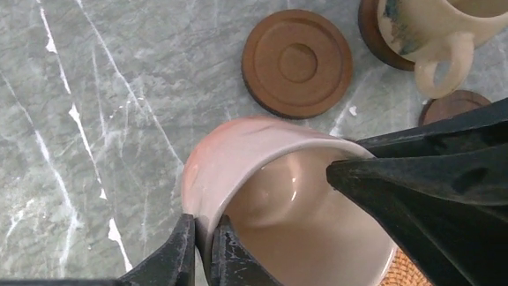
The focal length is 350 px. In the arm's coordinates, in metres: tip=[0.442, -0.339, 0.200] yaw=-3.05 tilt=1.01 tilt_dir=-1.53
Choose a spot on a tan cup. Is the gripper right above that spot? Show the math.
Tan cup: at (438, 12)
Where the gripper would land: (214, 227)
Gap right in the image: about 0.169 m
Gap up in the image: about 0.164 m
Image right, in the arm's axes = (cos(yaw), sin(yaw)) = (cos(-3.05), sin(-3.05)) = (-0.996, -0.091)
Image up, in the arm's axes = (-sin(yaw), cos(yaw)) = (0.091, -0.996)
Move = gap right * image right + gap up * image up = 0.169 * (-0.996, -0.091) + 0.164 * (0.091, -0.996) = (-0.153, -0.179) m
New position = tip + move = (0.442, -0.339) + (-0.153, -0.179) = (0.289, -0.518) m
Length of the move = sqrt((-0.153)^2 + (-0.179)^2) = 0.235 m
Lined up (within 0.02 m)? 0.235 >= 0.02, so no
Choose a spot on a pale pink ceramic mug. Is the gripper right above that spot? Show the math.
Pale pink ceramic mug: at (235, 164)
Where the gripper would land: (214, 227)
Gap right in the image: about 0.001 m
Gap up in the image: about 0.023 m
Image right, in the arm's axes = (cos(yaw), sin(yaw)) = (cos(-3.05), sin(-3.05)) = (-0.996, -0.091)
Image up, in the arm's axes = (-sin(yaw), cos(yaw)) = (0.091, -0.996)
Move = gap right * image right + gap up * image up = 0.001 * (-0.996, -0.091) + 0.023 * (0.091, -0.996) = (0.001, -0.023) m
New position = tip + move = (0.442, -0.339) + (0.001, -0.023) = (0.443, -0.362) m
Length of the move = sqrt(0.001^2 + (-0.023)^2) = 0.023 m
Lined up (within 0.02 m)? 0.023 >= 0.02, so no
